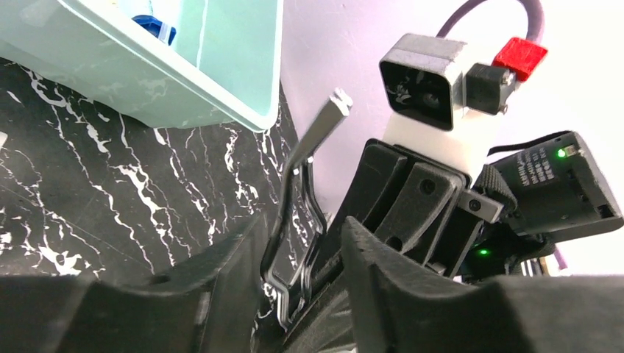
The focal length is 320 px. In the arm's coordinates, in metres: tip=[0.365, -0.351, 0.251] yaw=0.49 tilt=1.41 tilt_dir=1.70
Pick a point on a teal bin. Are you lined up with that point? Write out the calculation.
Teal bin: at (200, 82)
Going straight down, the gripper lands at: (29, 239)
Gap right in the picture: about 0.010 m
Gap up in the picture: about 0.104 m
Picture right, in the arm's axes = (cos(yaw), sin(yaw)) = (cos(0.49), sin(0.49)) = (0.882, 0.471)
Picture up, in the arm's axes = (-sin(yaw), cos(yaw)) = (-0.471, 0.882)
Move = gap right * picture right + gap up * picture up = 0.010 * (0.882, 0.471) + 0.104 * (-0.471, 0.882) = (-0.040, 0.096) m
Target = tip + move = (0.365, -0.351) + (-0.040, 0.096) = (0.325, -0.255) m
Distance to move = sqrt((-0.040)^2 + 0.096^2) = 0.104 m
Lined up (within 0.02 m)? 0.104 >= 0.02, so no
